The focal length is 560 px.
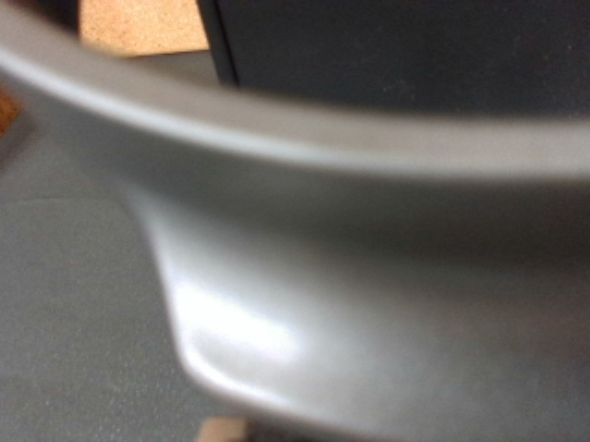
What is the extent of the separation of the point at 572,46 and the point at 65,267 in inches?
11.50

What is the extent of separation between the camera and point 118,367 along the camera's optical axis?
28.8 centimetres

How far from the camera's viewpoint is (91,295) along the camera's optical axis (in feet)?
1.052

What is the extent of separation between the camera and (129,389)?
279mm

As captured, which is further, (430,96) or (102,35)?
(102,35)

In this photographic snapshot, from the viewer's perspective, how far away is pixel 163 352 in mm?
293

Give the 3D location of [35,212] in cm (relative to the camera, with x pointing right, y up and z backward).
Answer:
(-17.8, 0.5, -37.7)

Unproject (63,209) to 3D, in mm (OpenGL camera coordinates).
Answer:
(-159, 7, -375)

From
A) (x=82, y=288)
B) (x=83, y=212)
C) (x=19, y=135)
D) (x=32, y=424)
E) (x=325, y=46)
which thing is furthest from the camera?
(x=19, y=135)

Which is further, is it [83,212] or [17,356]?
[83,212]

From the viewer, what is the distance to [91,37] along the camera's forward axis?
508 millimetres

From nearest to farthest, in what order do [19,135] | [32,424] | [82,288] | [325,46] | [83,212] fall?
1. [325,46]
2. [32,424]
3. [82,288]
4. [83,212]
5. [19,135]

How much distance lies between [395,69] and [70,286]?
0.803 ft

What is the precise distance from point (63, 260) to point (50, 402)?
94 mm

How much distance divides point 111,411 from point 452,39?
0.227m

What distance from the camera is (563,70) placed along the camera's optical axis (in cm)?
15.5

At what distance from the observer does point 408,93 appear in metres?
0.164

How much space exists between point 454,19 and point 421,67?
16 mm

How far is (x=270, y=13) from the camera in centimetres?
15.1

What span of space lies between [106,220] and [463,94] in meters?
0.266

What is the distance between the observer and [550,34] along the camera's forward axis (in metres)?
0.148

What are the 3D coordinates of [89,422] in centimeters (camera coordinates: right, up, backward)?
(-10.2, -9.6, -26.8)

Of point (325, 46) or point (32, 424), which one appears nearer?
point (325, 46)
